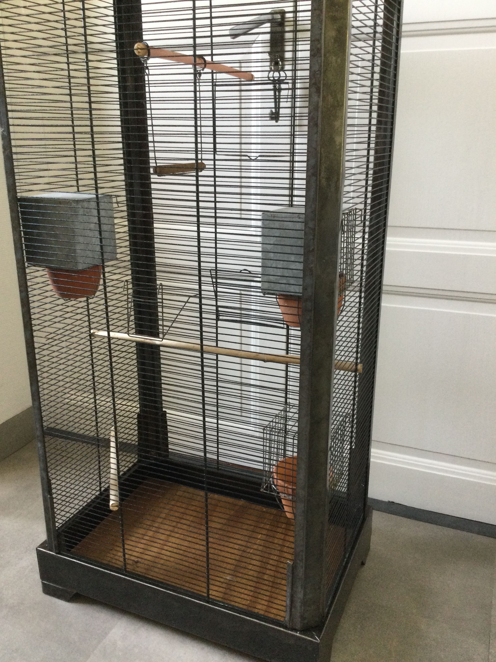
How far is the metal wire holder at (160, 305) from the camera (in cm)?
94.7
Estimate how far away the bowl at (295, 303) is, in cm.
90.8
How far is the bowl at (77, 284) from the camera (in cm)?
107.7
